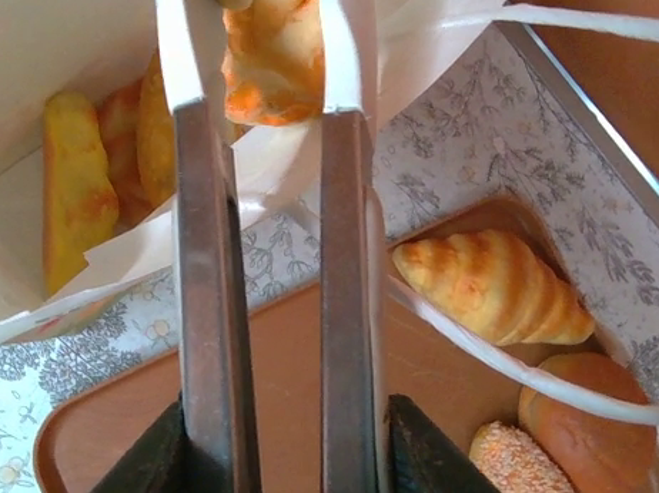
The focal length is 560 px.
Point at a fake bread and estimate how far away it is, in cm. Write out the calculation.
Location: (82, 204)
Edges: (44, 193), (114, 193)
Span in the image = 114 - 44 = 70 px
Physical span ≈ 3.5 cm
Depth = focal length * physical span / span in the image = 560 * 3.5 / 70 = 28.0 cm
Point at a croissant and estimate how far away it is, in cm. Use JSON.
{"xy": [484, 277], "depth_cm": 35.7}
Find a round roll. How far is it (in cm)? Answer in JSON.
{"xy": [507, 455], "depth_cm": 34.6}
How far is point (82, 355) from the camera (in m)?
0.34
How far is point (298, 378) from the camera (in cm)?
36.2
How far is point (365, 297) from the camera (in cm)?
8.3
